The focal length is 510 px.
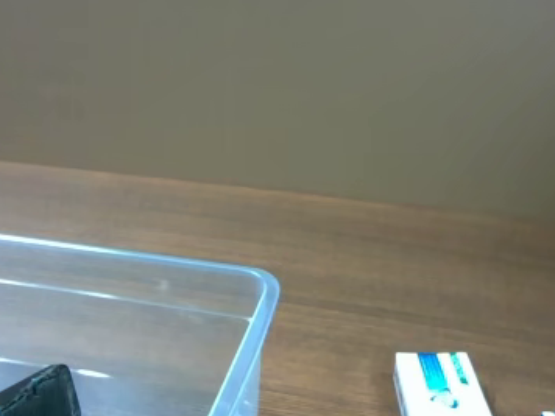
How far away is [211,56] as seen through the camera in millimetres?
596

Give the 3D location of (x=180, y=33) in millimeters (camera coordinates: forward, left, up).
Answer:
(593, 110, 200)

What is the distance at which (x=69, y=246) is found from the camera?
0.304 metres

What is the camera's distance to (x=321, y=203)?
62.2 cm

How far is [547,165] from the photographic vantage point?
56.0 cm

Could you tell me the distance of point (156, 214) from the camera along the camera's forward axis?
1.932ft

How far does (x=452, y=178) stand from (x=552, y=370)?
281mm

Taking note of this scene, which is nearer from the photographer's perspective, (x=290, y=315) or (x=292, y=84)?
(x=290, y=315)

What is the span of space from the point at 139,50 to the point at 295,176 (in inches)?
9.30

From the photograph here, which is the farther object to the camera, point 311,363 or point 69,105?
point 69,105

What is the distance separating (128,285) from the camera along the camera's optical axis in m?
0.301

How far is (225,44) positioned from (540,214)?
16.80 inches

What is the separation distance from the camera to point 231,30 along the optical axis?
0.577 meters

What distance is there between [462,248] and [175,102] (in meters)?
0.380

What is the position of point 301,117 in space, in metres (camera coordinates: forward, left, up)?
(0.603, -0.030, 0.108)

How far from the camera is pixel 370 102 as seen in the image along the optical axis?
0.576 meters

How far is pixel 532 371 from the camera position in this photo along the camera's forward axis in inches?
14.19

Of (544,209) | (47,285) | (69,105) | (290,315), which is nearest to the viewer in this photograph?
(47,285)

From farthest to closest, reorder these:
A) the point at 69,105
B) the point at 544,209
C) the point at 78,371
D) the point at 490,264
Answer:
the point at 69,105, the point at 544,209, the point at 490,264, the point at 78,371

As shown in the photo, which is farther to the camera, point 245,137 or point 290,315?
point 245,137

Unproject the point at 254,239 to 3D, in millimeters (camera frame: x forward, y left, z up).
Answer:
(542, 22, -33)

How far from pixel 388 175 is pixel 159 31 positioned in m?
0.316

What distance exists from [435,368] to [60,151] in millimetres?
569
